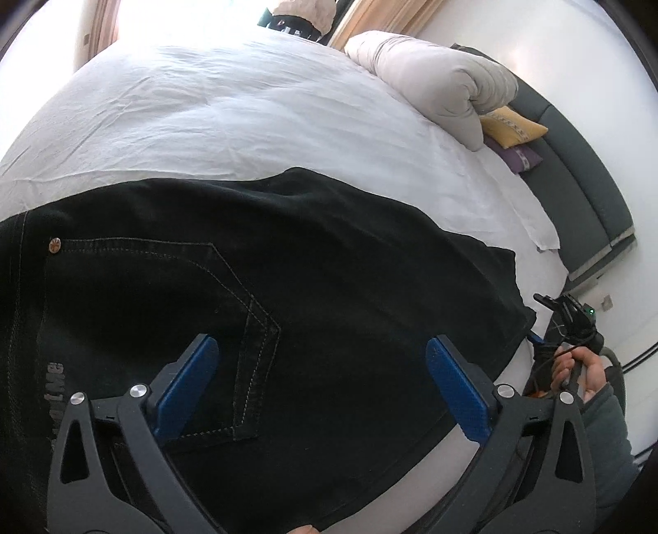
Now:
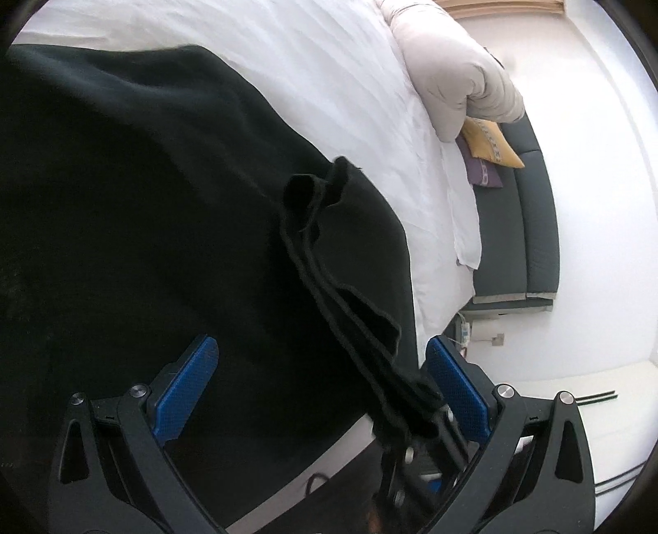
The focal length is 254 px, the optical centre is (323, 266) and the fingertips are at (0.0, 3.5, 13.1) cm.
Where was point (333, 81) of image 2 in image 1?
[370, 151]
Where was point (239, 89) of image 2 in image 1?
[332, 184]
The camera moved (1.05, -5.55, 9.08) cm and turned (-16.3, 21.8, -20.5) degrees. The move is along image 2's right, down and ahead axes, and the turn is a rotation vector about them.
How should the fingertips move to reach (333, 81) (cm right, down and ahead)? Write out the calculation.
Match in image 1: (370, 151)
Lens distortion: too large to triangulate
Depth ≈ 23.2 cm
Right of the camera ≈ 1.1 cm
Down from the camera ≈ -21.0 cm
From the fingertips = (right, down, depth) - fingertips = (1.1, -21.0, 23.2) - (0.0, 3.5, 13.1) = (1.1, -24.5, 10.1) cm
Is that point where the fingertips would close? no
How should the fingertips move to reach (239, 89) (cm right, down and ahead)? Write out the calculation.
Match in image 1: (332, 184)
Lens distortion: too large to triangulate
Depth ≈ 12.0 cm
Right of the camera ≈ -5.1 cm
Down from the camera ≈ -10.8 cm
From the fingertips = (right, down, depth) - fingertips = (-5.1, -10.8, 12.0) - (0.0, 3.5, 13.1) = (-5.1, -14.3, -1.1) cm
Is that point where the fingertips would close? no
